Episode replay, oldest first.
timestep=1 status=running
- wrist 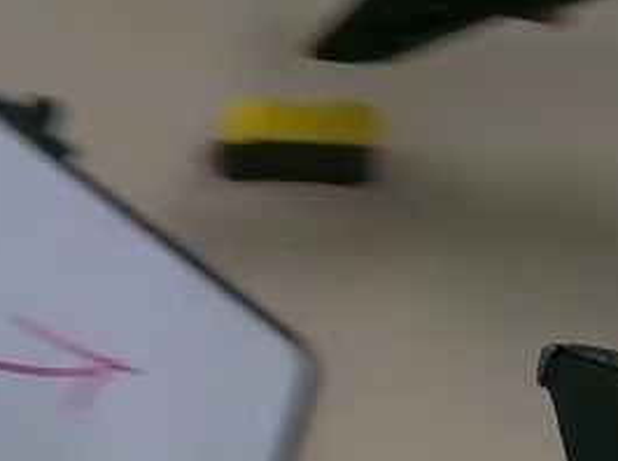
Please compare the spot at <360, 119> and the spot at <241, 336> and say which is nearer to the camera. Should be the spot at <241, 336>.
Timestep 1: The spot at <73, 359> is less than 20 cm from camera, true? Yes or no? No.
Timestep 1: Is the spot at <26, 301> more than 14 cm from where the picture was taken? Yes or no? Yes.
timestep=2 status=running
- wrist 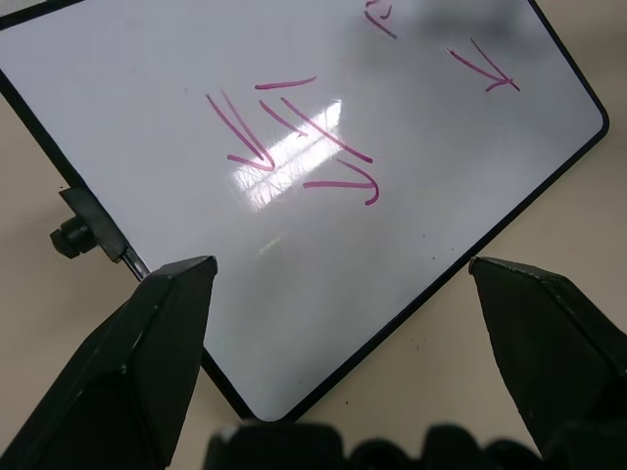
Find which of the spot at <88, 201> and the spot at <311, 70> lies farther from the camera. It would be the spot at <311, 70>.
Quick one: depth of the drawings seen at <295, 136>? Roughly 18.2 cm from the viewpoint.
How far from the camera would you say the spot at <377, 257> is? The spot at <377, 257> sits about 18.4 cm away.
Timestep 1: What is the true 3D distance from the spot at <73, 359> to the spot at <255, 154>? The distance is about 18.6 cm.
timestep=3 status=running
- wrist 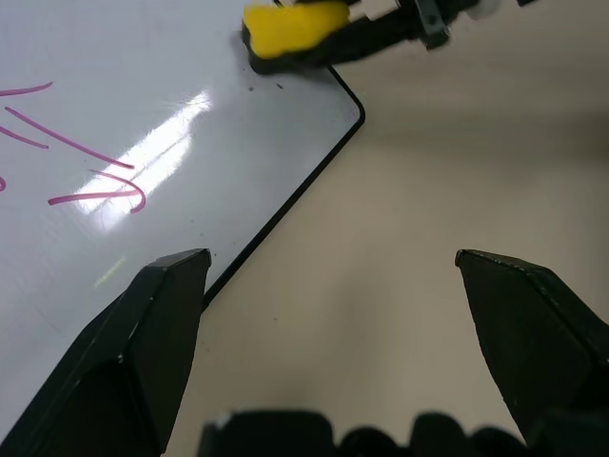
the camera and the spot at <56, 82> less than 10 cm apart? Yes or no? No.
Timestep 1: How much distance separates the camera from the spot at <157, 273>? I'd estimate 28.8 cm.
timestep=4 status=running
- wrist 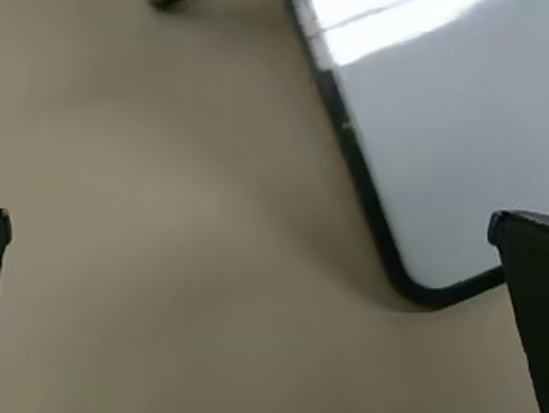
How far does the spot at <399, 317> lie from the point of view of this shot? Depth: 19.3 cm.
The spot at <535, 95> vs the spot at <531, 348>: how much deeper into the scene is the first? 10.6 cm farther.
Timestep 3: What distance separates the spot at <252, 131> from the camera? The spot at <252, 131> sits about 21.7 cm away.
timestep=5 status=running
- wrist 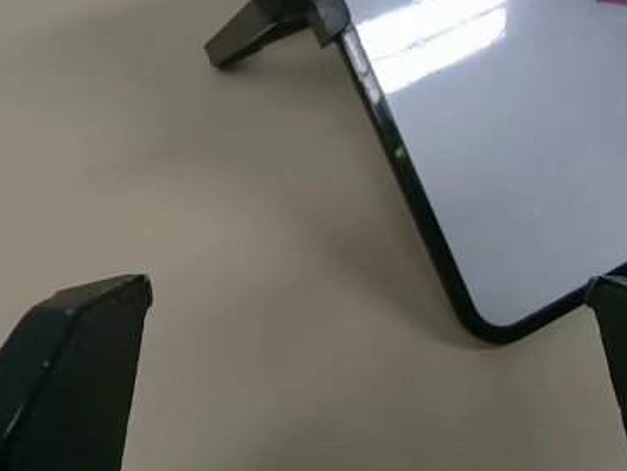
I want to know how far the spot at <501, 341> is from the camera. The camera is 17.7 cm from the spot at <501, 341>.
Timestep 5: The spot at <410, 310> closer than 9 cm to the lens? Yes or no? No.
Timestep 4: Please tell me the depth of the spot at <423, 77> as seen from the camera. That's 19.8 cm.
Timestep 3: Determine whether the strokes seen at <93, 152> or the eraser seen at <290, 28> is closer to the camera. the strokes
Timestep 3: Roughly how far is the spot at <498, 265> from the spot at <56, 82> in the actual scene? I'd say 19.1 cm.
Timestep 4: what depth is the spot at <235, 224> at Roughly 21.3 cm.
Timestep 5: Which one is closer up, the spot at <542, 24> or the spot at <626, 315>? The spot at <626, 315> is nearer the lens.
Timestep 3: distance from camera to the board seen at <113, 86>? The board seen at <113, 86> sits about 18.1 cm away.
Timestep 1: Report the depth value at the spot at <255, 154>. The depth is 41.7 cm.
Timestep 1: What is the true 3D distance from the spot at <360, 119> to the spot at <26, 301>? It's about 20.8 cm.
